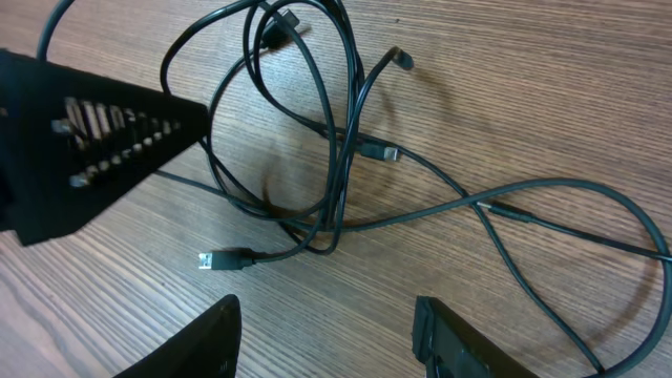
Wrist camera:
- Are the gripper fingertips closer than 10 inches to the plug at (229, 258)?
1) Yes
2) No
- 1) Yes
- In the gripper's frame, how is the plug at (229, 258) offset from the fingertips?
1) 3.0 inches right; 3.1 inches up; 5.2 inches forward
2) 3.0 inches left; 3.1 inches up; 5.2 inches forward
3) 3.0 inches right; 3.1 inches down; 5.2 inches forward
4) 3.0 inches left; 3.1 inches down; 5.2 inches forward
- 4) 3.0 inches left; 3.1 inches down; 5.2 inches forward
